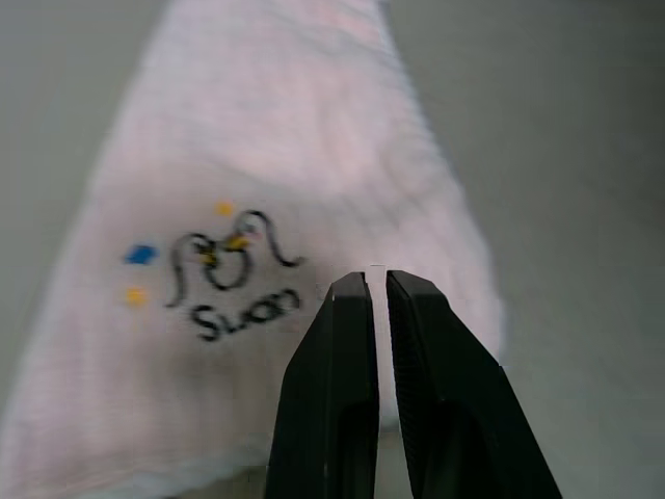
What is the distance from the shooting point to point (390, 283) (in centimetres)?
9.4

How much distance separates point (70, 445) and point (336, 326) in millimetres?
96

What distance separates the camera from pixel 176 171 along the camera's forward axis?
0.536 ft

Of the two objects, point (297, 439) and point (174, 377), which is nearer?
point (297, 439)

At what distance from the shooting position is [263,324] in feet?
0.439

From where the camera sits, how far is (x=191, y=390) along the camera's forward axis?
12.4 cm

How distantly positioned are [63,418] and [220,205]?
0.276 feet

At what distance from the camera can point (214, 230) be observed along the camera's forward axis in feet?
0.490

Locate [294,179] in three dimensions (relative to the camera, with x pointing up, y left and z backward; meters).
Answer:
(0.028, 0.015, -0.162)

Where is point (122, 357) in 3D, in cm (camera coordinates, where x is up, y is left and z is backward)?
(-3.3, 6.6, -12.8)

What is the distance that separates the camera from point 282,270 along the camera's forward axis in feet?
0.466

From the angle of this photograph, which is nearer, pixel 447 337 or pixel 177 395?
pixel 447 337

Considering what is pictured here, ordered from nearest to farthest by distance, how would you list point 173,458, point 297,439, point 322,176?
1. point 297,439
2. point 173,458
3. point 322,176

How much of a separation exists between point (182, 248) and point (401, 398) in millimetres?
98

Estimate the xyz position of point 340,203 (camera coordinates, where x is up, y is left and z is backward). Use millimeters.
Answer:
(18, -3, -157)

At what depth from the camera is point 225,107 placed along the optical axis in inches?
7.18

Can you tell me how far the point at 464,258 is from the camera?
0.498 feet

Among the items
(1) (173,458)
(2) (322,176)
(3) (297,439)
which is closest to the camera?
(3) (297,439)

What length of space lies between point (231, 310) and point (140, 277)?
0.116 ft

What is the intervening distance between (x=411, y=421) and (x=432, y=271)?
3.07 inches

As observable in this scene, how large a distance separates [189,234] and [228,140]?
4.7cm

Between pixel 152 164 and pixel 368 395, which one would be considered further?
pixel 152 164

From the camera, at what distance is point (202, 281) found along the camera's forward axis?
0.141m
